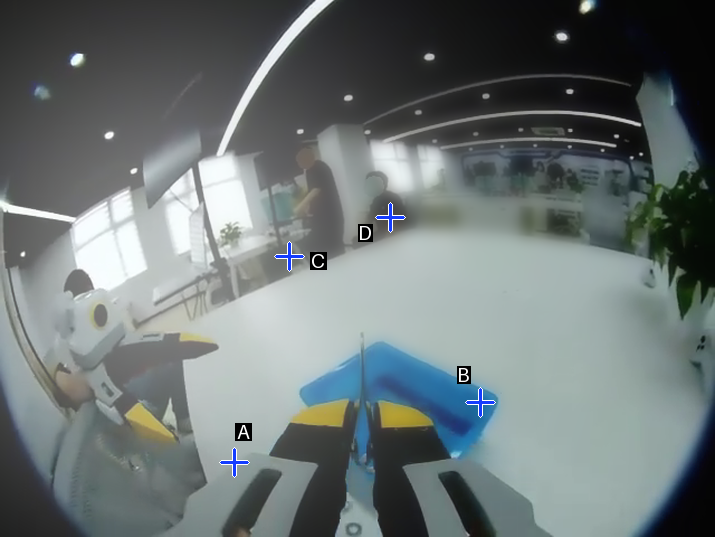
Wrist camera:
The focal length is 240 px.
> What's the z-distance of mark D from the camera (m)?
2.163 m
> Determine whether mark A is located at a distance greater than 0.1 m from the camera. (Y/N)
Y
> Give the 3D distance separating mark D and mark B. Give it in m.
2.131 m
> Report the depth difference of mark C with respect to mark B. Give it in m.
2.071 m
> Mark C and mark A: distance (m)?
2.195 m
